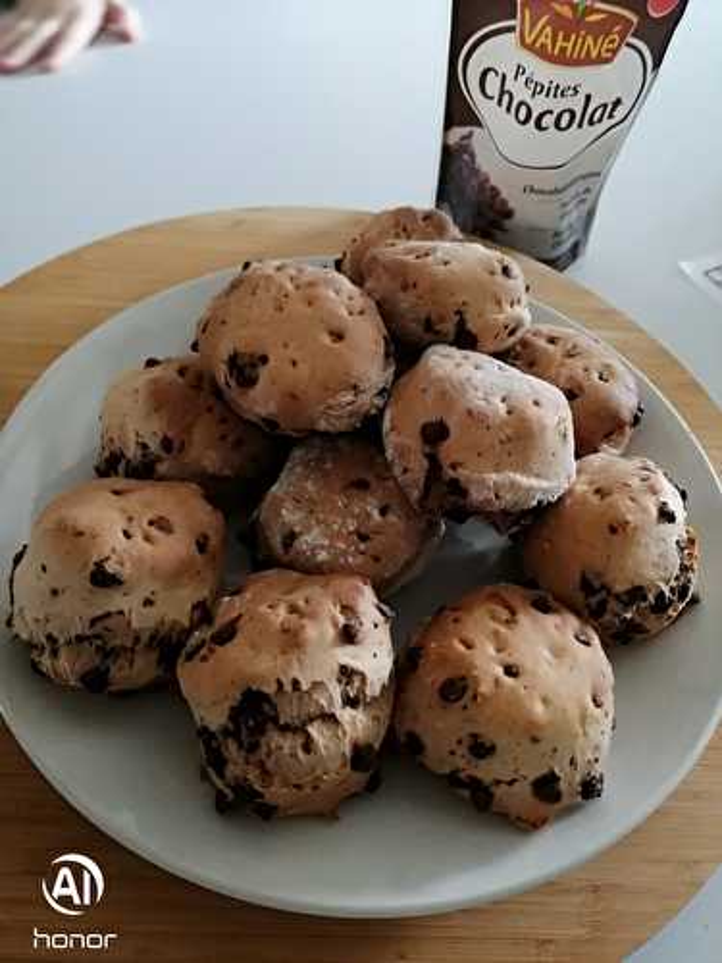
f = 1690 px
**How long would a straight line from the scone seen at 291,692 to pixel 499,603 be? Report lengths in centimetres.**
7.1 centimetres

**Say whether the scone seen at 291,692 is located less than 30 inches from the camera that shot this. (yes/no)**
yes

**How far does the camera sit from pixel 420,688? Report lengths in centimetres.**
46.1 centimetres

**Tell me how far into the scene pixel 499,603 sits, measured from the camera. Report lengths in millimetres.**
477 millimetres

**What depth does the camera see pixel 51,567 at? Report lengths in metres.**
0.462 metres

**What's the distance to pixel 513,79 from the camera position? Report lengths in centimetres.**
59.7 centimetres

